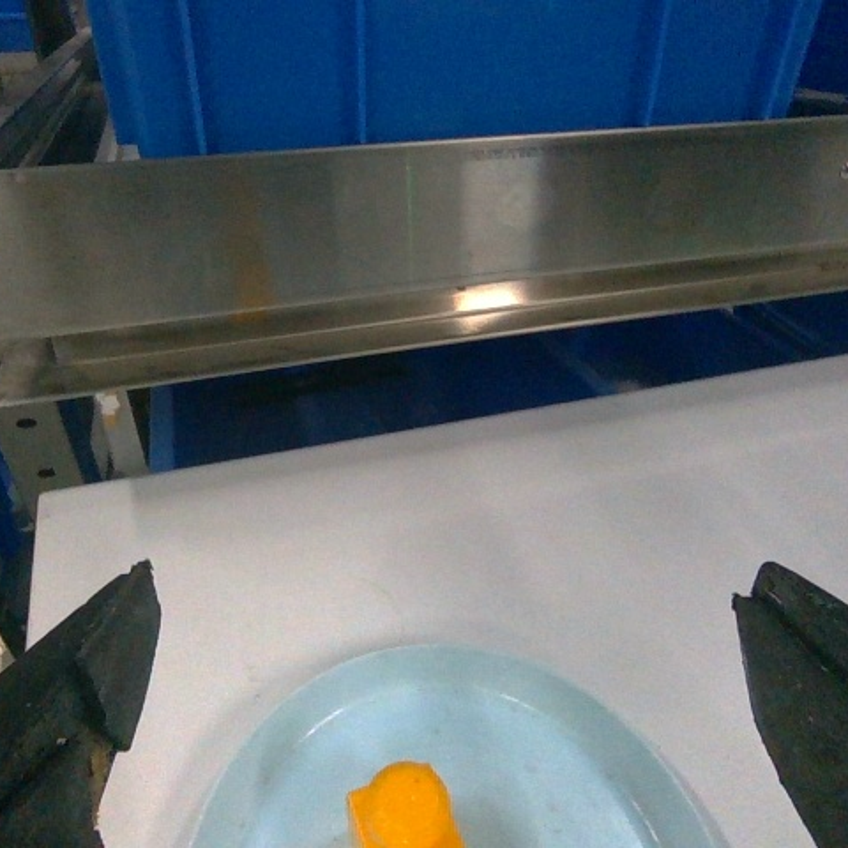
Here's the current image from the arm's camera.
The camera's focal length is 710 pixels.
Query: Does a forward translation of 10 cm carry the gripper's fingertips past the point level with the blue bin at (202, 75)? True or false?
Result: False.
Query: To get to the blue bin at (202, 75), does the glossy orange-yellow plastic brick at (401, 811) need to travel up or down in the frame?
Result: up
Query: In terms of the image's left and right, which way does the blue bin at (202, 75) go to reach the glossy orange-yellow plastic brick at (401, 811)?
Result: right
